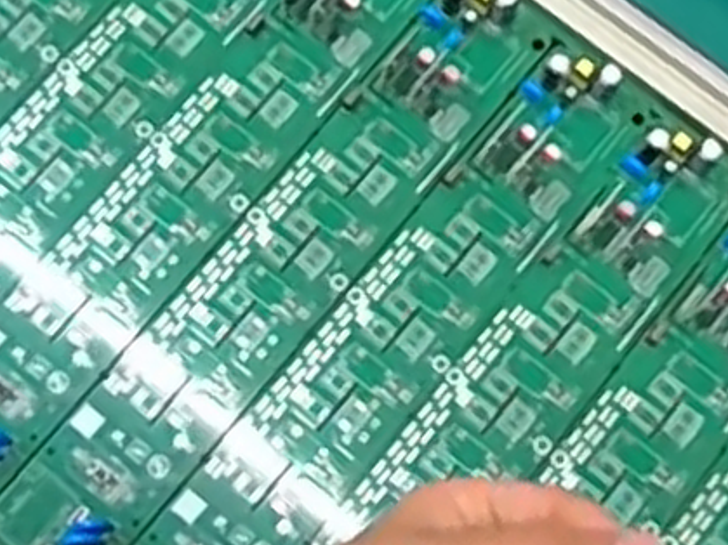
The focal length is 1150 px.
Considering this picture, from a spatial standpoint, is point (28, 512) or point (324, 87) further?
point (324, 87)

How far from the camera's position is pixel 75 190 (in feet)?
1.443

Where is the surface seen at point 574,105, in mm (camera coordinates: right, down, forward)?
(81, -64, 451)

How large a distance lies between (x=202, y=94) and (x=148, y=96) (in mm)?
21

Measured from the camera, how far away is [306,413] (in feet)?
1.376

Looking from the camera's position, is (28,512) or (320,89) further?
(320,89)

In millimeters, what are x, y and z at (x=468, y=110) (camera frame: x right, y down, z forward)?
(40, -63, 451)

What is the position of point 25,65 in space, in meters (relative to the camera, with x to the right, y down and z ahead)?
(-0.131, -0.080, 0.452)

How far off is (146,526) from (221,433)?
0.140 ft

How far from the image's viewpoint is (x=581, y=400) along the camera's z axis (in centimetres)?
42.3

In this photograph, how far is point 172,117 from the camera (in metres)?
0.448

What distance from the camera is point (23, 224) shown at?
43.6cm

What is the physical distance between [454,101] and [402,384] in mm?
113

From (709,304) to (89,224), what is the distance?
0.234 m

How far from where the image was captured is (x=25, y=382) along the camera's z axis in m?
0.420

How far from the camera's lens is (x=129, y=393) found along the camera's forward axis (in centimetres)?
41.9

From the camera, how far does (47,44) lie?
0.455 m

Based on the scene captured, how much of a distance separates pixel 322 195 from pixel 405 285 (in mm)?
47

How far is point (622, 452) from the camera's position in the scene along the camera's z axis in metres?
0.419

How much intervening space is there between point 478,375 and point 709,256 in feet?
0.325
